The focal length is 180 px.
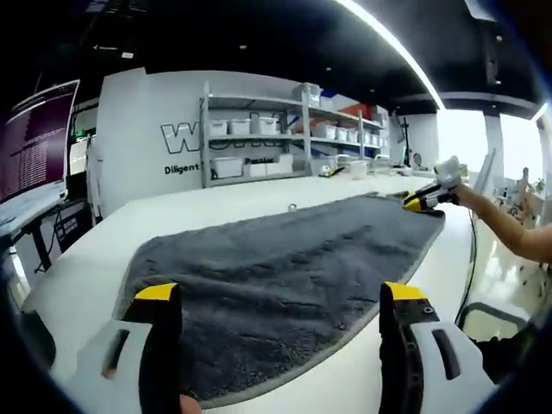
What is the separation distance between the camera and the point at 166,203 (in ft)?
2.249

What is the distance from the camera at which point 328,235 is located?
289mm

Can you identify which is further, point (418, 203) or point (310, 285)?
point (418, 203)

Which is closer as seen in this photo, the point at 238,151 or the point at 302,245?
the point at 302,245

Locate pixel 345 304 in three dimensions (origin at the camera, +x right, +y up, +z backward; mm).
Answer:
(59, -87, -138)

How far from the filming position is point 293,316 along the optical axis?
131mm

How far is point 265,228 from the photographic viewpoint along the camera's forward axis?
1.118 feet

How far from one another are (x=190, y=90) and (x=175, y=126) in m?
0.624

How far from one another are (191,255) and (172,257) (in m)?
0.031

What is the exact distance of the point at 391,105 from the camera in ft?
13.616

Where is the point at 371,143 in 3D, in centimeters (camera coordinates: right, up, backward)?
(211.4, 143.3, -364.5)

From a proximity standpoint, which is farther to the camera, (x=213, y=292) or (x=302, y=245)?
(x=302, y=245)

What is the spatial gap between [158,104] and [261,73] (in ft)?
6.118

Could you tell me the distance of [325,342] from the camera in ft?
0.332

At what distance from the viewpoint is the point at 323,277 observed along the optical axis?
0.598ft

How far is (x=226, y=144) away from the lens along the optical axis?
2665 mm

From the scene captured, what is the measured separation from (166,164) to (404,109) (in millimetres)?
6643
